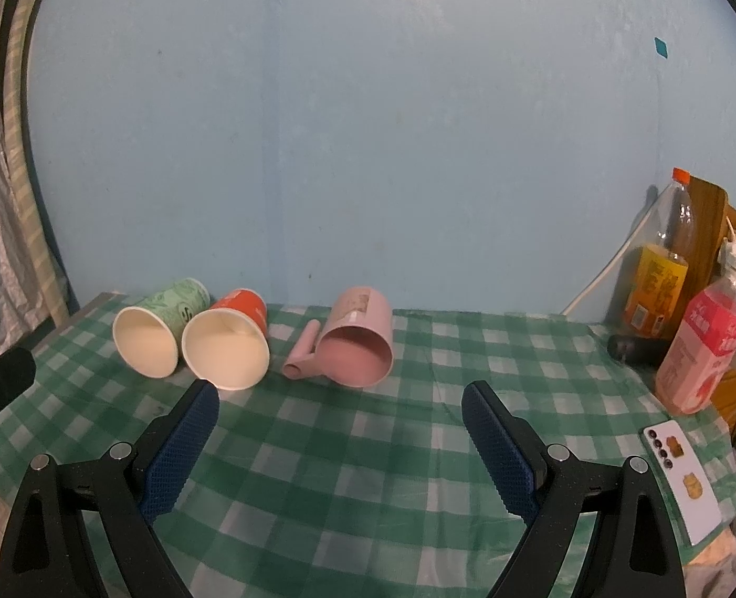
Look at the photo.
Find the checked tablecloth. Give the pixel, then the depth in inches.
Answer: <354, 481>, 9 in
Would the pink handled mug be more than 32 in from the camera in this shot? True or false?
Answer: False.
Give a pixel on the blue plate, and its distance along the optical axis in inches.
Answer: I don't see any blue plate in this image.
